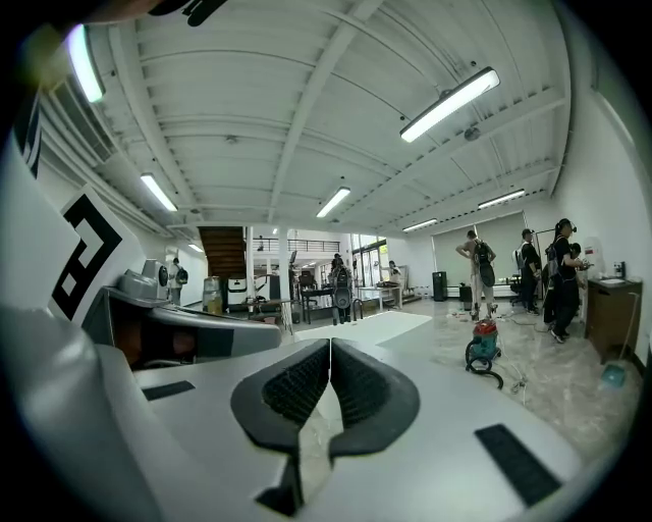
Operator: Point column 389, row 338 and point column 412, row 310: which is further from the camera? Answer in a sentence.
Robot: It's point column 412, row 310.
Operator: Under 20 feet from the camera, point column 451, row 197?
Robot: Yep
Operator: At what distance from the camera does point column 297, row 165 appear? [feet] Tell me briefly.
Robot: About 8 feet.
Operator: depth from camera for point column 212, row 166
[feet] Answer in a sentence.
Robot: The depth is 6 feet.
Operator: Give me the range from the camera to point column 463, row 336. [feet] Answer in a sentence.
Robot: I'd estimate 7 feet.
